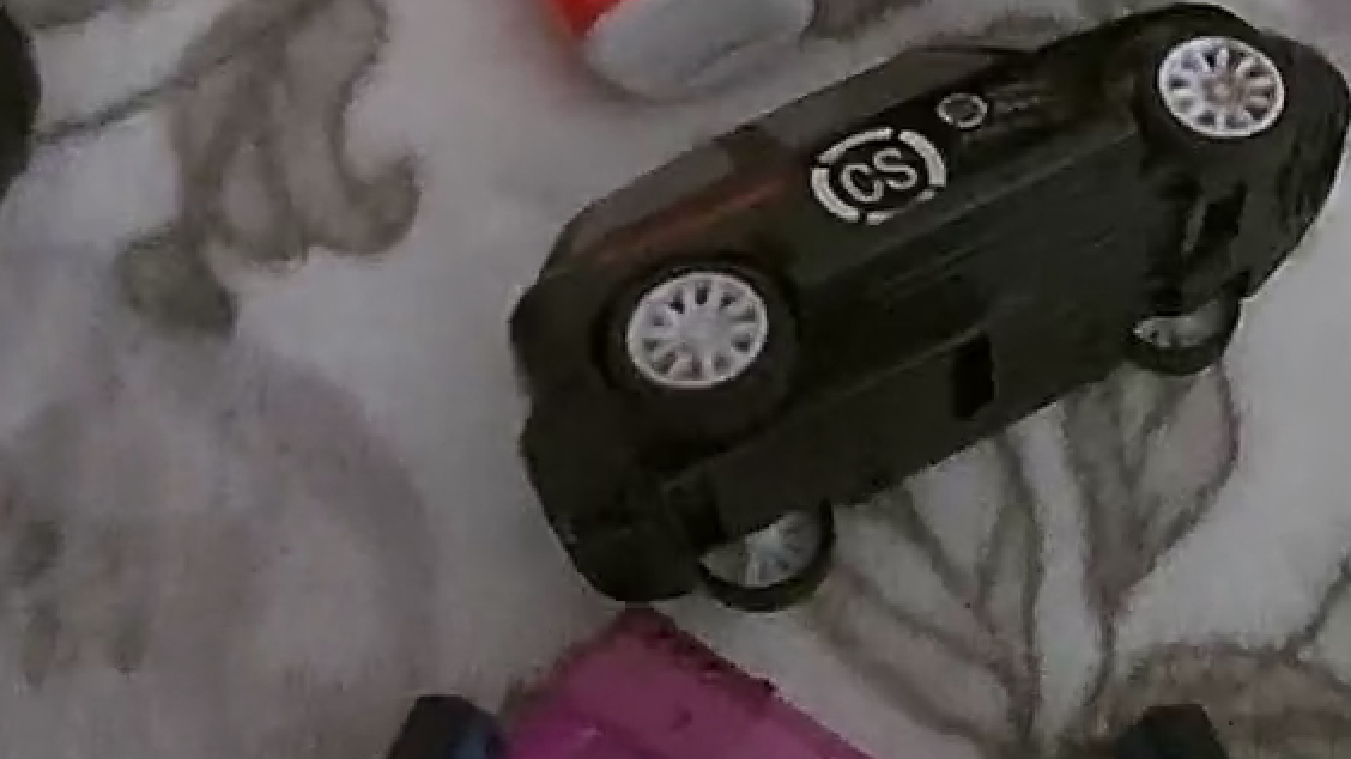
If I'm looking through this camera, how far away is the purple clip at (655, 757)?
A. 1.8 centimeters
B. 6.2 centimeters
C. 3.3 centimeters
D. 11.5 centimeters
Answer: D. 11.5 centimeters
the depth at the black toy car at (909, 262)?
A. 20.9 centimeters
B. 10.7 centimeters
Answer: B. 10.7 centimeters
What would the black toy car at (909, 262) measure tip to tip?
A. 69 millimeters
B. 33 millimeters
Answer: A. 69 millimeters
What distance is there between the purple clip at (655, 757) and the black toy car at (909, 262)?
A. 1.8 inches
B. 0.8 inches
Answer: A. 1.8 inches
